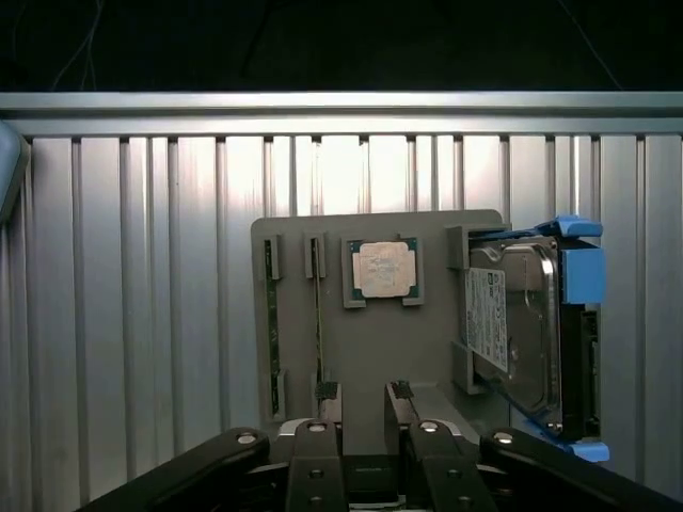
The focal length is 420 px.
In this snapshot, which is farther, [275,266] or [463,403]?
[463,403]

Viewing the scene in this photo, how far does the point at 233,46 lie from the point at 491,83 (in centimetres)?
70.9

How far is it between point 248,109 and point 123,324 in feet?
0.678

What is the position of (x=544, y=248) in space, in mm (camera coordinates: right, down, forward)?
(103, -7, 210)

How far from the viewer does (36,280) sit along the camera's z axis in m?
0.345

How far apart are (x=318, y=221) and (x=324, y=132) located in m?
0.075

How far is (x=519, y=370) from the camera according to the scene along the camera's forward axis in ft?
0.774

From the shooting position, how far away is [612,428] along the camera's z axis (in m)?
0.359

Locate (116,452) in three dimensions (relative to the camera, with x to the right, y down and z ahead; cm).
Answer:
(-18.7, 16.0, 34.8)

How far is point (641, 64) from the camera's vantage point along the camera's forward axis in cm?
117.4

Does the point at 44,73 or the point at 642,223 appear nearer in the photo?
the point at 642,223

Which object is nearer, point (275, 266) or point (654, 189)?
point (275, 266)

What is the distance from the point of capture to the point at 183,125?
347 mm

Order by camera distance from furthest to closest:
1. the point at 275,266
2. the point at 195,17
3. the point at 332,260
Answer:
the point at 195,17
the point at 332,260
the point at 275,266

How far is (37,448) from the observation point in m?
0.347

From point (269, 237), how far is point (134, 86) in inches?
41.26

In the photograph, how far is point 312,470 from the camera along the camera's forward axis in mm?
84

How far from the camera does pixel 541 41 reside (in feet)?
3.814

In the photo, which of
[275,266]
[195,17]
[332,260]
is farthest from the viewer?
[195,17]

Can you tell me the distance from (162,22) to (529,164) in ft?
3.765

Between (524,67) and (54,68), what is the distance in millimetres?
1294

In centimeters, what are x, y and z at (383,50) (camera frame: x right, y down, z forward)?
(11.7, -57.0, 113.0)

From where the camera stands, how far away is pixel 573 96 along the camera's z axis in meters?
0.354
